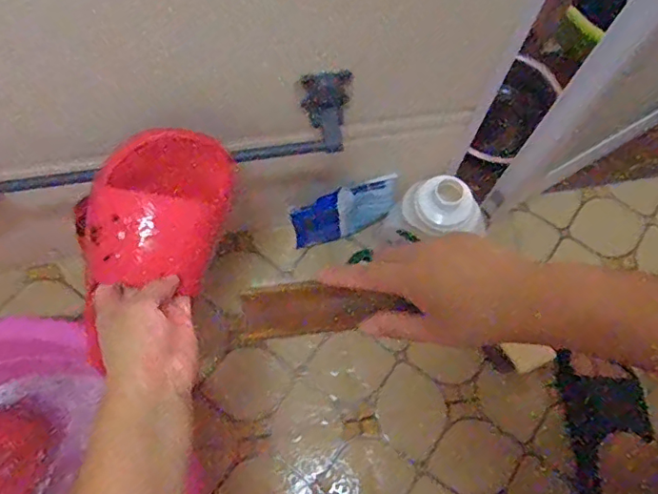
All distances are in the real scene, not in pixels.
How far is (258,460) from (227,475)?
4.4cm

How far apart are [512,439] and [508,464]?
0.033 metres

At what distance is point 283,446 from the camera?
2.404ft

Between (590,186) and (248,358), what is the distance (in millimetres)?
580

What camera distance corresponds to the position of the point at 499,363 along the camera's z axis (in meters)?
0.744

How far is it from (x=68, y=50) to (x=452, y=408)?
643mm

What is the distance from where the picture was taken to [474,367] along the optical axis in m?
0.750

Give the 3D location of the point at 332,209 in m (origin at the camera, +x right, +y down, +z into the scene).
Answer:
(0.006, -0.053, 0.740)

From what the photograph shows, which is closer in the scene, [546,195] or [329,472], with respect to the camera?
[329,472]

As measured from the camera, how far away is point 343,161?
0.686m

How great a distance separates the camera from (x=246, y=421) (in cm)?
73.1

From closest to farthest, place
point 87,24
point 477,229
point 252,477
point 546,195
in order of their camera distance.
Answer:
point 87,24, point 477,229, point 252,477, point 546,195

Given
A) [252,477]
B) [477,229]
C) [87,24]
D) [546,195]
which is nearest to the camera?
[87,24]

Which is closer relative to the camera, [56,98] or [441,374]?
[56,98]

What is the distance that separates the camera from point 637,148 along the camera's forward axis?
76.3 cm

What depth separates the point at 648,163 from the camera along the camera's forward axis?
76.9 centimetres

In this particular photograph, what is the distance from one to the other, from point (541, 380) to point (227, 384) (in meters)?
0.429

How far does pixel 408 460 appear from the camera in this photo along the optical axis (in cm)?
73.7

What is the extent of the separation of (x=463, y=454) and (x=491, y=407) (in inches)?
2.90

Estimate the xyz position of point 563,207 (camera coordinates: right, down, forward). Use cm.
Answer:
(36.5, -6.2, 81.1)

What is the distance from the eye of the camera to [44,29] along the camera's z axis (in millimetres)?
505

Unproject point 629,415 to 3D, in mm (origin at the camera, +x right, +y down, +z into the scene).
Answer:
(389, 216, 688)
